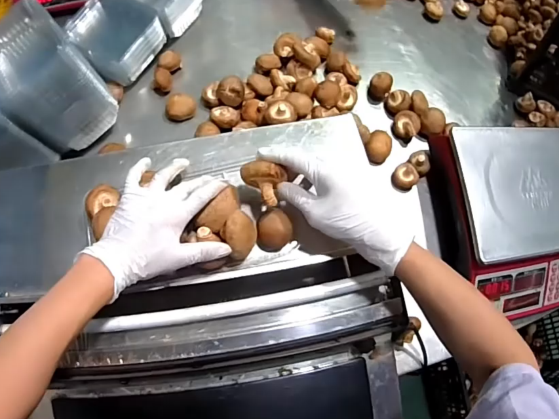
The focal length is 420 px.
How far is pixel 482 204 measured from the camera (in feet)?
1.894

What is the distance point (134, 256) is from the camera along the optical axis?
377mm

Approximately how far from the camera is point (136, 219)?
1.295 ft

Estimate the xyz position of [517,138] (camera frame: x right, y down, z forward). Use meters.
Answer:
(0.411, -0.107, 0.619)

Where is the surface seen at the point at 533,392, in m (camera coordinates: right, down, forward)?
(0.229, 0.161, 0.289)

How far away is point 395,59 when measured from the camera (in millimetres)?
798

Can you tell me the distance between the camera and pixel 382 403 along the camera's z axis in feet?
1.583

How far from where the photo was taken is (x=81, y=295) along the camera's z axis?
0.334 m

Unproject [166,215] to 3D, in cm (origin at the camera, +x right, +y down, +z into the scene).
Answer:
(-11.2, 0.7, 40.6)

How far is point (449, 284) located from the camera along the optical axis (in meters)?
0.388

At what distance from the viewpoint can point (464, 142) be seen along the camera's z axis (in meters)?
0.605

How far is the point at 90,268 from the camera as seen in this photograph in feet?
1.148
